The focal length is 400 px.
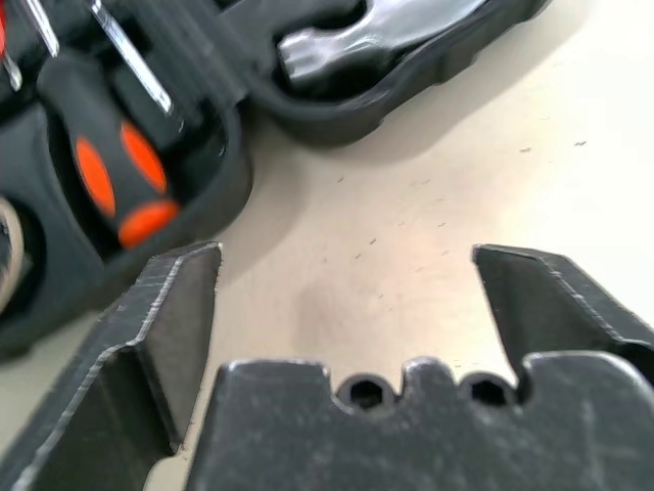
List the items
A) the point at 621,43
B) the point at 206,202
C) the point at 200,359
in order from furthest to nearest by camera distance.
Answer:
the point at 621,43 → the point at 206,202 → the point at 200,359

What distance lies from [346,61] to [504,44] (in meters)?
0.068

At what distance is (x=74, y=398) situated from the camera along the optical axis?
2.00 inches

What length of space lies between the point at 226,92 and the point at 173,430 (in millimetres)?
112

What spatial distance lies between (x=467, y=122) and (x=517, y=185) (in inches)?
1.21

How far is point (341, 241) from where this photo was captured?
0.471 ft

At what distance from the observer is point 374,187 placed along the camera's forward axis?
0.149 m

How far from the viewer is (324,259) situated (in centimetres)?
14.2

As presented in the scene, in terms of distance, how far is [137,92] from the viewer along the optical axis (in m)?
0.157

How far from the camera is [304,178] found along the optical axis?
0.154m

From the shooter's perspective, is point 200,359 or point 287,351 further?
point 287,351

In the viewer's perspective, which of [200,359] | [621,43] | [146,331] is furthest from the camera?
[621,43]

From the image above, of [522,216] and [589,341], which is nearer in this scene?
[589,341]

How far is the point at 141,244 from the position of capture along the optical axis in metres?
0.130

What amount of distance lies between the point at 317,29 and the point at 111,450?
144 mm

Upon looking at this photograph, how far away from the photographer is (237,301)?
5.59 inches

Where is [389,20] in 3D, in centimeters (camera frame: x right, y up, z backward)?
(2.3, 7.8, -14.1)

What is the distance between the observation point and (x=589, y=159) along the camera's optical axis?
13.9 cm

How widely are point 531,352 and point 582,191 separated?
0.267 ft

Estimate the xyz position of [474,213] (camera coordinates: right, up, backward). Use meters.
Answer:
(0.052, 0.010, -0.140)

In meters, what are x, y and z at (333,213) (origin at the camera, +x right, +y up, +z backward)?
(0.003, 0.011, -0.148)

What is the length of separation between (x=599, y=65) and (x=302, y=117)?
11.3cm

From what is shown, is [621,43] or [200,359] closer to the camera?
[200,359]
